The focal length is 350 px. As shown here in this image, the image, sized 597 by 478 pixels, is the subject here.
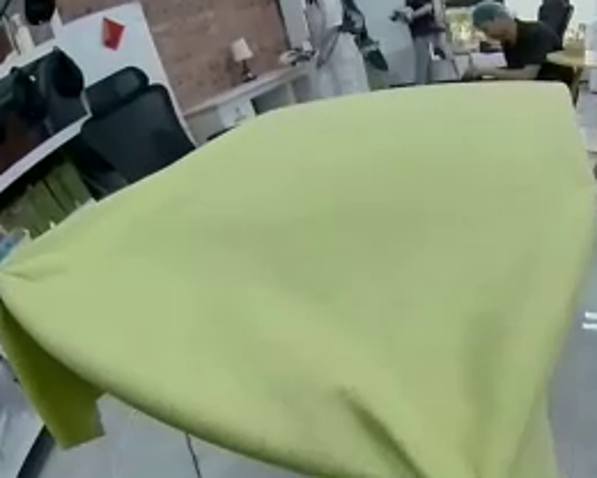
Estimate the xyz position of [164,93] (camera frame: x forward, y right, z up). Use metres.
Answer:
(2.807, -1.020, 1.064)

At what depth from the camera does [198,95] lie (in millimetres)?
4477

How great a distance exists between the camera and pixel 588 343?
1215mm

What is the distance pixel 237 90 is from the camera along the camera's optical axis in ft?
13.918

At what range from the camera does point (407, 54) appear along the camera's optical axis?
20.707 ft

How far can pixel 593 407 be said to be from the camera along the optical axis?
970 mm

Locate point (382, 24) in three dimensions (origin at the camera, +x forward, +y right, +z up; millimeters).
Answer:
(6283, 1184, 3934)

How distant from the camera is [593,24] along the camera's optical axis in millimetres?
4057

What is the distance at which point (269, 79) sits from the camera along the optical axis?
426.9 centimetres

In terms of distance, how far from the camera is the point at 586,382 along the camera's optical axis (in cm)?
107.2

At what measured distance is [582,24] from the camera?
14.483 feet

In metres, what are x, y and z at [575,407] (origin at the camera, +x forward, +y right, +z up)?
(1.011, 1.072, -0.659)
